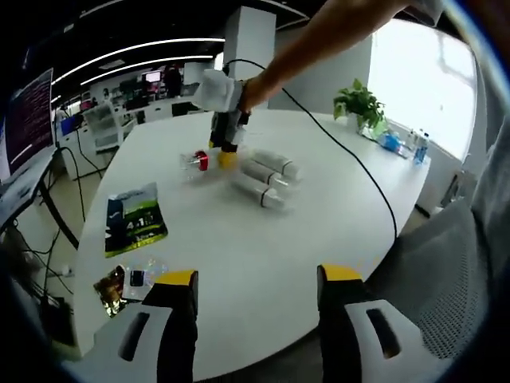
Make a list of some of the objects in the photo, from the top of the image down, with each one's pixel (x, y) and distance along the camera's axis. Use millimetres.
1. black computer monitor: [153, 76]; 3214 mm
2. green potted plant: [362, 108]; 856 mm

